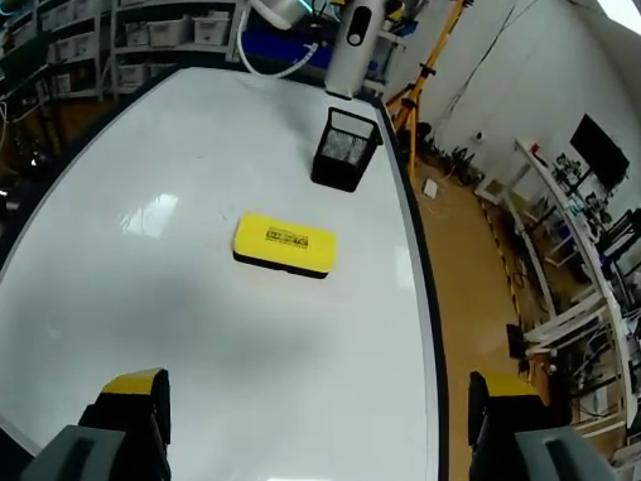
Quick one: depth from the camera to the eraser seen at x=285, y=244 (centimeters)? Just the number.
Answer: 28.3
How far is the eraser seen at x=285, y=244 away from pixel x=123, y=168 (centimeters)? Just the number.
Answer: 28.9
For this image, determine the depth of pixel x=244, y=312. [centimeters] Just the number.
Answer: 24.9
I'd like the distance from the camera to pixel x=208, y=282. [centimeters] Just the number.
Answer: 25.7
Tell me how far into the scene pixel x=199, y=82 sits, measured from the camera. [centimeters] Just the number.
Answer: 53.5
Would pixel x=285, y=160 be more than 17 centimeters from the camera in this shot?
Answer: Yes
